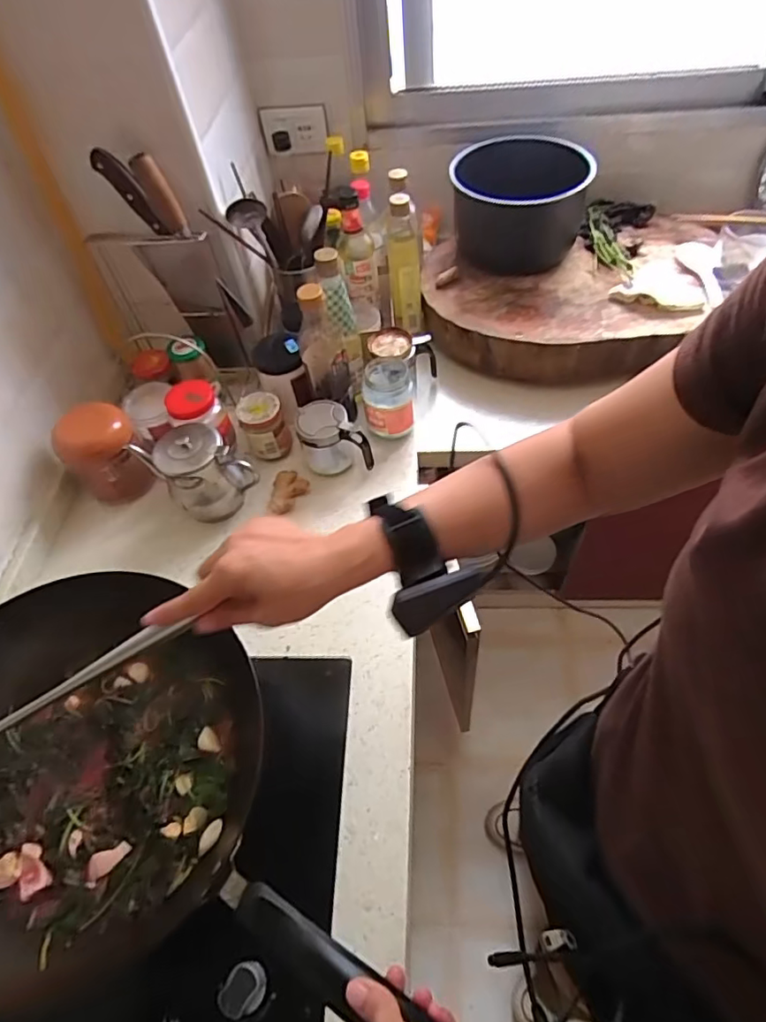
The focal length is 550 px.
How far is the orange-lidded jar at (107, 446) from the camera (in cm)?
82.4
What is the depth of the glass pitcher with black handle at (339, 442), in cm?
84.5
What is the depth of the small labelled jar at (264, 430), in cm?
86.6
